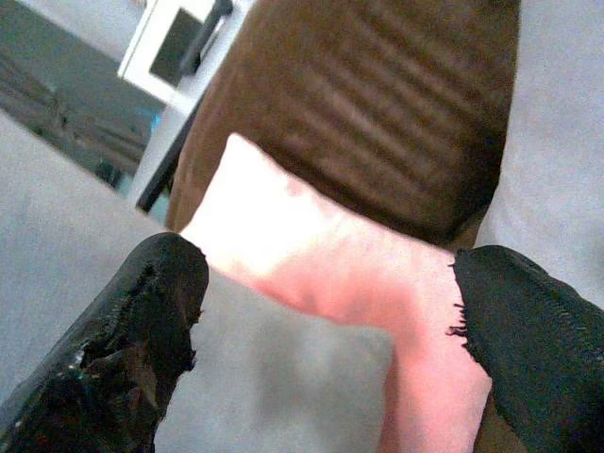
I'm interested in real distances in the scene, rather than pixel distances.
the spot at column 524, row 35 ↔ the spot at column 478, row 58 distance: 5.4 inches
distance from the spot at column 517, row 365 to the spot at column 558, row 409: 0.4 inches
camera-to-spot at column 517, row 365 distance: 2.9 inches
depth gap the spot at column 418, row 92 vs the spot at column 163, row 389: 14.1 inches
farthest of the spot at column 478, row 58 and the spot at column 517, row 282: the spot at column 478, row 58
